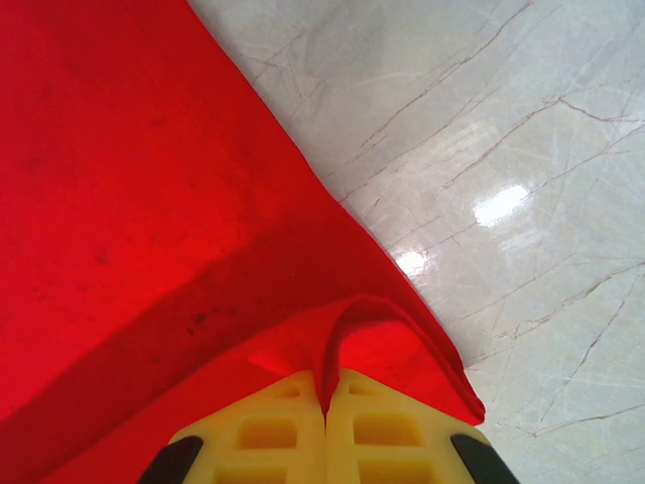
The distance between the lens and pixel 155,158 is 11.7 cm.
Pixel 25,16 sits 10.0 cm from the camera.
The picture puts pixel 124,422 at a depth of 16.3 cm.
The picture puts pixel 49,226 at a depth of 12.7 cm.
